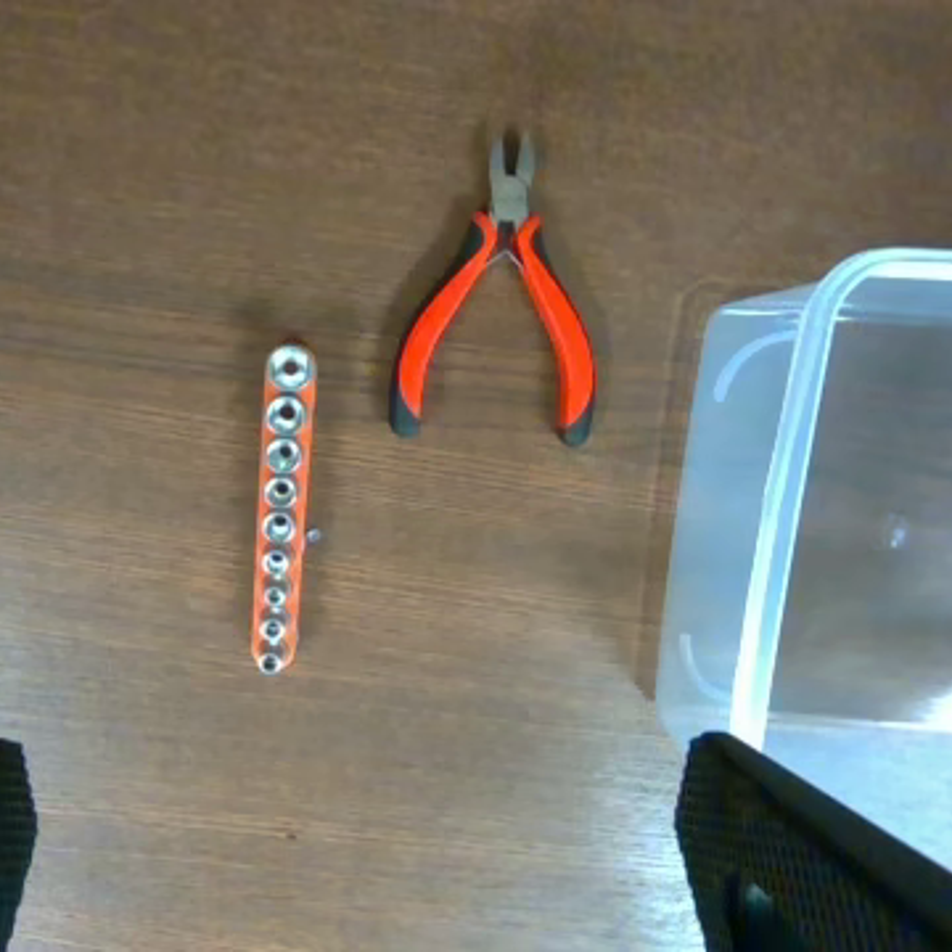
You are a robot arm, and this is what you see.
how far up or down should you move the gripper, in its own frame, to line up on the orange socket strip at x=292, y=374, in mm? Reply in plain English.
It's 27 millimeters down.

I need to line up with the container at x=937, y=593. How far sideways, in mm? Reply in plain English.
About 225 millimeters to the right.

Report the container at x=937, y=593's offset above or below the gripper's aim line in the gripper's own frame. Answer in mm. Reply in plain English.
Move the gripper 115 millimeters down.

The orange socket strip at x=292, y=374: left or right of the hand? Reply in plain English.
Left, judging by the image.

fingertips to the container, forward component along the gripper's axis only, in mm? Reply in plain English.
Close to 209 millimeters.

